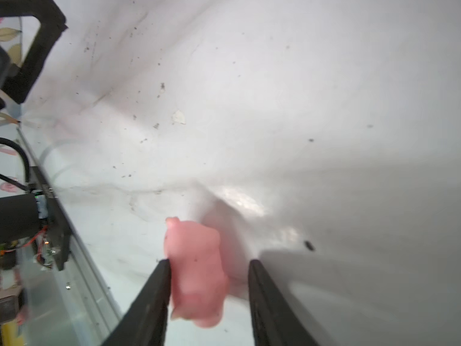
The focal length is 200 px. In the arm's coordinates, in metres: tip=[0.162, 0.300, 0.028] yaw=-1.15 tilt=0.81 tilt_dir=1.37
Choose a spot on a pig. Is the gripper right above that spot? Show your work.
Pig: pixel (195, 266)
Spot straight below the gripper: (209, 268)
Offset right in the image ≈ -0.006 m
Offset up in the image ≈ 0.001 m
Image right, in the arm's axes = (cos(yaw), sin(yaw)) = (cos(-1.15), sin(-1.15)) = (0.408, -0.913)
Image up, in the arm's axes = (-sin(yaw), cos(yaw)) = (0.913, 0.408)
Move = offset right · image right + offset up · image up = -0.006 · (0.408, -0.913) + 0.001 · (0.913, 0.408) = (-0.002, 0.006) m
Goal = tip + move = (0.162, 0.300) + (-0.002, 0.006) = (0.160, 0.306) m
Length of the move = √((-0.002)² + 0.006²) = 0.006 m
Lined up (within 0.02 m)? 0.006 < 0.02, so yes
